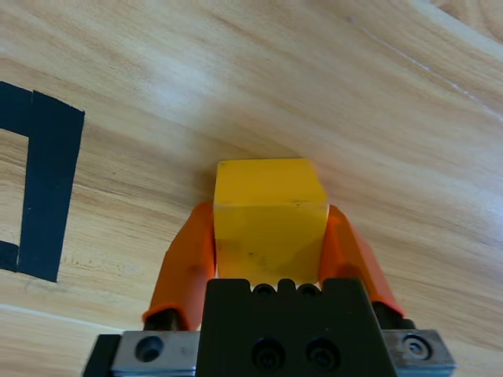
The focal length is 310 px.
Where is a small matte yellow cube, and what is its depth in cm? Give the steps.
Position in the image: (271, 202)
Endpoints: (215, 223), (326, 220)
Size in the image = √((326 - 215)² + (223 - 220)²) = 111 px
True size ≈ 4.1 cm
Depth = focal length × true size / size in the image = 310 × 4.1 / 111 = 11.5 cm
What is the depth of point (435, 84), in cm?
12.5
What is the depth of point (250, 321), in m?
0.070
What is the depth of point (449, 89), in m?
0.126
